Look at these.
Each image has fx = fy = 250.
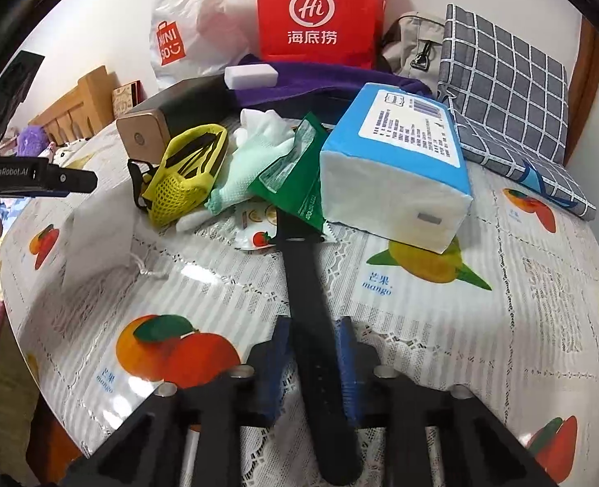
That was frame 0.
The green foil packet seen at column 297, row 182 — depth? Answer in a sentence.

By my estimate, the green foil packet seen at column 297, row 182 is 16.4 cm from the camera.

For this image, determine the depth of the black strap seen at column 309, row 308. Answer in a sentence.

The estimated depth of the black strap seen at column 309, row 308 from the camera is 12.5 cm.

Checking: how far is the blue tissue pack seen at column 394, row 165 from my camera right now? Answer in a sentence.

The estimated depth of the blue tissue pack seen at column 394, row 165 from the camera is 11.9 cm.

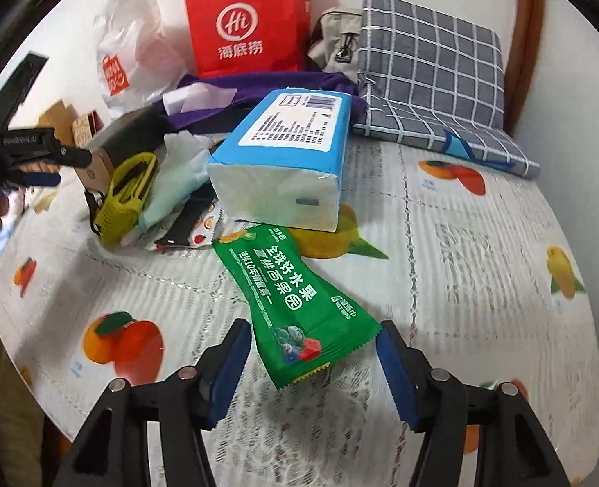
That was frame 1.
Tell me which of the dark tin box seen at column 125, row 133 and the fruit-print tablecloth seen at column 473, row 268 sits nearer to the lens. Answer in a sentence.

Of the dark tin box seen at column 125, row 133 and the fruit-print tablecloth seen at column 473, row 268, the camera is closer to the fruit-print tablecloth.

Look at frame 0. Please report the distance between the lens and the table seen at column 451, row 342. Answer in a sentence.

The scene depth at the table seen at column 451, row 342 is 11.2 cm.

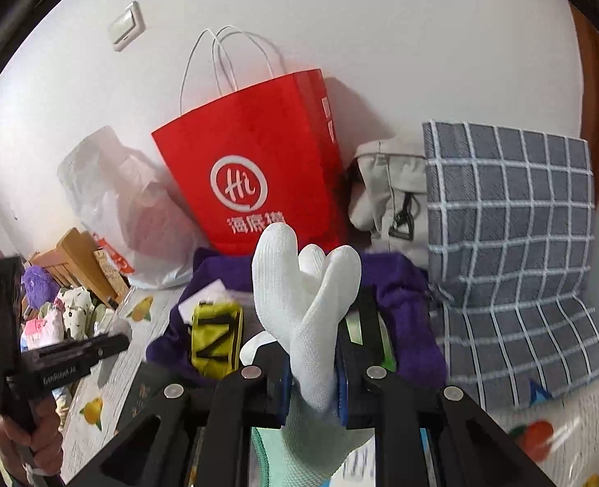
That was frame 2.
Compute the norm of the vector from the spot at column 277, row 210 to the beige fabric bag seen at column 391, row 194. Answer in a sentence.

The distance of the spot at column 277, row 210 from the beige fabric bag seen at column 391, row 194 is about 14.9 cm.

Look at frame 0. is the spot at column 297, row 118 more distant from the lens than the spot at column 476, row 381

Yes

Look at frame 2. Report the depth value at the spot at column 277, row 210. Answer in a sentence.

The camera sees the spot at column 277, row 210 at a depth of 33.5 cm.

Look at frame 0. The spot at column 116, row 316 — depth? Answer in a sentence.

From the lens, the spot at column 116, row 316 is about 12.7 cm away.

